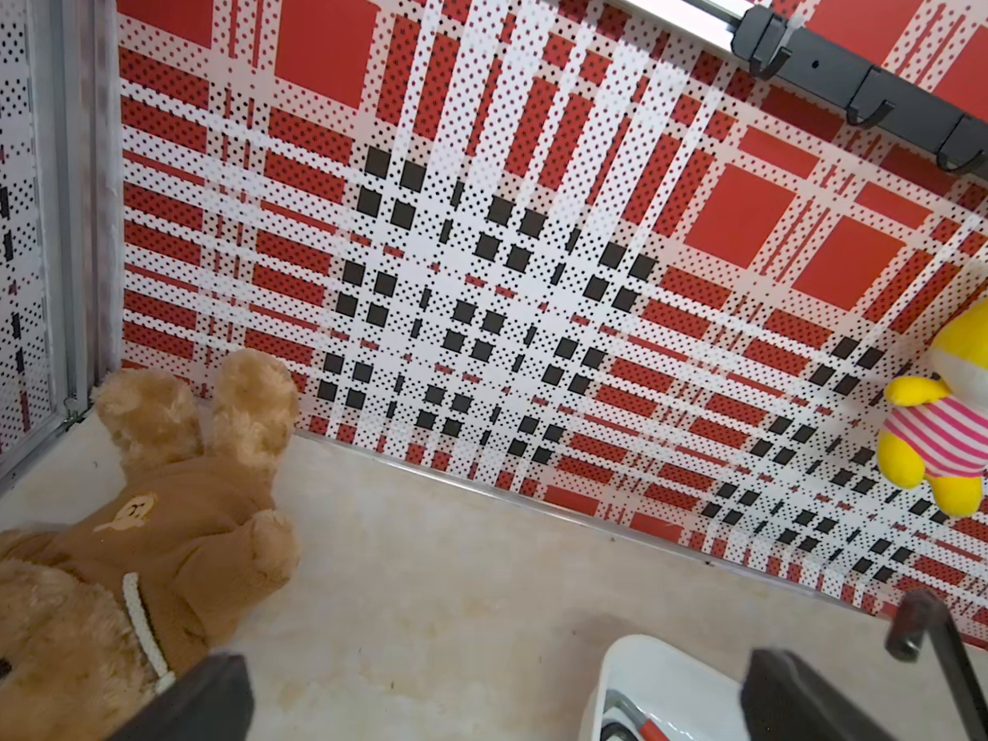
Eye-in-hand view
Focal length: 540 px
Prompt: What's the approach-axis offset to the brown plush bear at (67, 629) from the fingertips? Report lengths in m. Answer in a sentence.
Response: To be level with the brown plush bear at (67, 629), the gripper must still advance 0.119 metres.

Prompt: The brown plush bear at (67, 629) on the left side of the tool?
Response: Yes.

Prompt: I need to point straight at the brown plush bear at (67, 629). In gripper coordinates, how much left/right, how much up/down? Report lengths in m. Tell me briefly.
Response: It's 0.208 metres to the left and 0.135 metres down.

